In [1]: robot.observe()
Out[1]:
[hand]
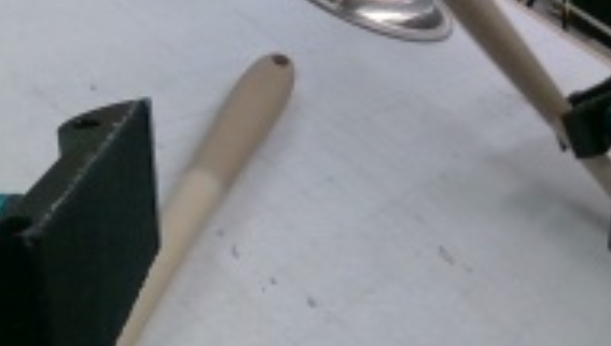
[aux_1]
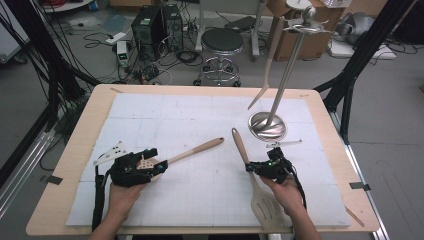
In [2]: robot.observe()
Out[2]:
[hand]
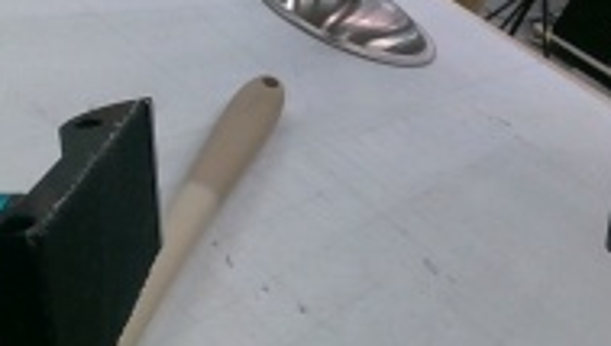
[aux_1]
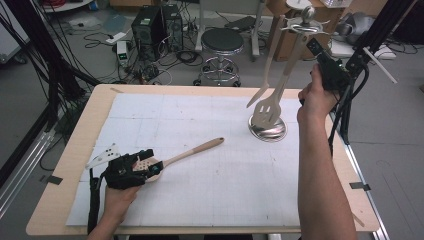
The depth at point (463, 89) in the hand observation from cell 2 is 49 cm.
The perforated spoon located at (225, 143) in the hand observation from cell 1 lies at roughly 26 cm from the camera.
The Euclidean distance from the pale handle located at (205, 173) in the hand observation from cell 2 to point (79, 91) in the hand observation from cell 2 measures 7 cm.
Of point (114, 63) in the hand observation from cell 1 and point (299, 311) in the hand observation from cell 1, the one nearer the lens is point (299, 311) in the hand observation from cell 1.
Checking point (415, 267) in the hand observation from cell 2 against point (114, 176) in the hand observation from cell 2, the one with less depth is point (114, 176) in the hand observation from cell 2.
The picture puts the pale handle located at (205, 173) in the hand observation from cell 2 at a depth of 27 cm.
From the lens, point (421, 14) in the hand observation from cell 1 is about 49 cm away.
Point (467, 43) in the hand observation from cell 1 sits 50 cm from the camera.
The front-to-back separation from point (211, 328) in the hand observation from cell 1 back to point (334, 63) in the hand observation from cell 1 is 17 cm.
